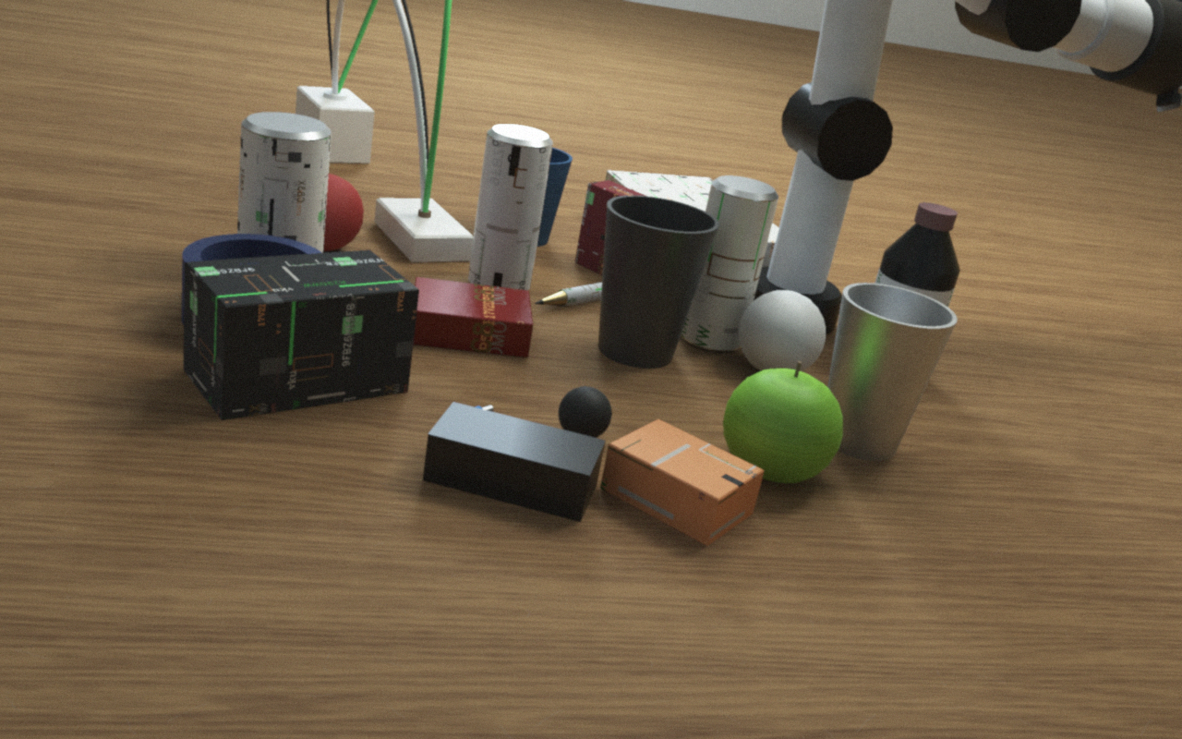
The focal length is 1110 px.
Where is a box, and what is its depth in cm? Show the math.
Position in the image: (681, 480)
Endpoints: (609, 444), (750, 515)
Size in pixels = √((750 - 609)² + (515 - 444)²) = 158 px
Physical size ≈ 9.4 cm
Depth = focal length · physical size / size in pixels = 1110 · 9.4 / 158 = 66.0 cm
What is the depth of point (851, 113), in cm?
87.9
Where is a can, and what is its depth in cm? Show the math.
Position in the image: (283, 176)
Endpoints: (278, 235), (287, 113)
Size in pixels = √((287 - 278)² + (235 - 113)²) = 122 px
Physical size ≈ 9.4 cm
Depth = focal length · physical size / size in pixels = 1110 · 9.4 / 122 = 85.5 cm
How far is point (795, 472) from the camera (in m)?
0.687
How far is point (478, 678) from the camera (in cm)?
50.3
